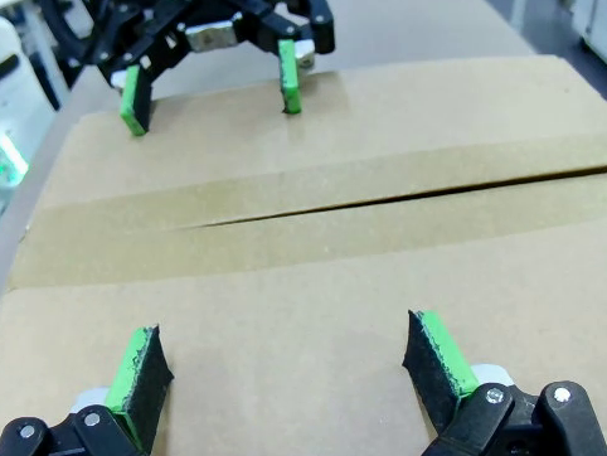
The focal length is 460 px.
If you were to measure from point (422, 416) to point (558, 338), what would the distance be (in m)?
0.056

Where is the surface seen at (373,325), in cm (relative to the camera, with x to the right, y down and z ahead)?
(2.4, 3.3, 15.0)

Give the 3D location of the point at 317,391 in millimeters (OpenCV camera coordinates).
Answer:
(5, 51, 136)

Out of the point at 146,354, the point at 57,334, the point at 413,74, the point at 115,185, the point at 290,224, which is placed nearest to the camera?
the point at 146,354

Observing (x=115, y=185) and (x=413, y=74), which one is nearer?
(x=115, y=185)

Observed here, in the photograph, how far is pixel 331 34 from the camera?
254 millimetres

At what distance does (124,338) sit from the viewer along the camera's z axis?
0.517 ft

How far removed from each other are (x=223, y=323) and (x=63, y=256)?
9.0cm

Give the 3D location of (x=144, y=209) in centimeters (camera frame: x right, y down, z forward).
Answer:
(-7.5, -0.9, 20.7)

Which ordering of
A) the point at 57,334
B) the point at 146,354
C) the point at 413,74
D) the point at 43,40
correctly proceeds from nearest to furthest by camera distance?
the point at 146,354
the point at 57,334
the point at 413,74
the point at 43,40

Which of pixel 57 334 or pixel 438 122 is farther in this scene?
pixel 438 122

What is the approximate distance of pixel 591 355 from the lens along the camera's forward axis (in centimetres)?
13.2

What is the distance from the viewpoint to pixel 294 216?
197 mm

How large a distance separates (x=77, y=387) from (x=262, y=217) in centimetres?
10.3

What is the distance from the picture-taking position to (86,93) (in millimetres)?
514

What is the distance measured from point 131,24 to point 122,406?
252 mm

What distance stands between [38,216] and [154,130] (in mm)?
83

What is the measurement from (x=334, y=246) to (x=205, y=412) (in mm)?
82

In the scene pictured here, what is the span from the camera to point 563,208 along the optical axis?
183mm

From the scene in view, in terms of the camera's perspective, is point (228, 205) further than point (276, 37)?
No

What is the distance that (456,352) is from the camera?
0.111m

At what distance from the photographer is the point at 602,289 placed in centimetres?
14.9

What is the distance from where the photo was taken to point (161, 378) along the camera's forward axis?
0.132 metres
